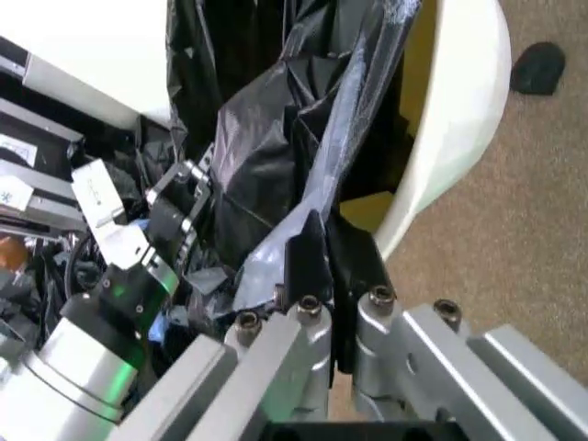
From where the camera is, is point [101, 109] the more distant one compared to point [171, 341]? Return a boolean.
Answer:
true
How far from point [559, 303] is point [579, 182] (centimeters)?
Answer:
12.1 cm
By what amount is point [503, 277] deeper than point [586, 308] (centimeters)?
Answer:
6.1 cm
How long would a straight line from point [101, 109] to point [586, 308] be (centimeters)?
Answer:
137.9 cm
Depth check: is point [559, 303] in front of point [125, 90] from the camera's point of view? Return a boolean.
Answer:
true
